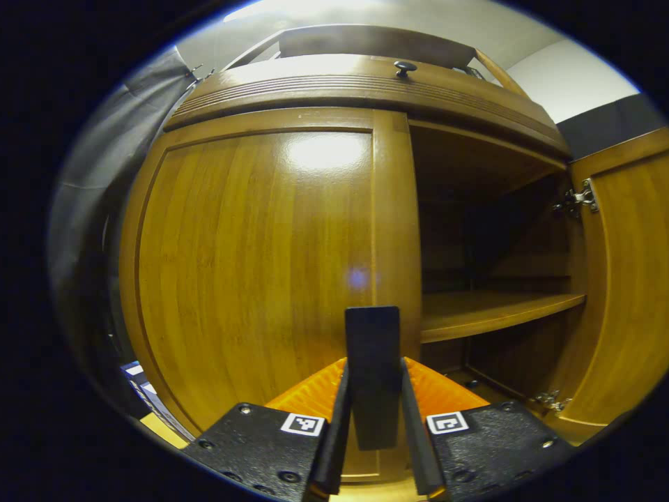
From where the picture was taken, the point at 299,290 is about 13.8 cm away.
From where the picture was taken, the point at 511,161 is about 18.6 cm away.
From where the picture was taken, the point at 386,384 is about 10.2 cm away.
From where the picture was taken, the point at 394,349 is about 10.5 cm away.
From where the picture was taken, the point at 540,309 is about 13.7 cm away.
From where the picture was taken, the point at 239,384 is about 12.9 cm away.
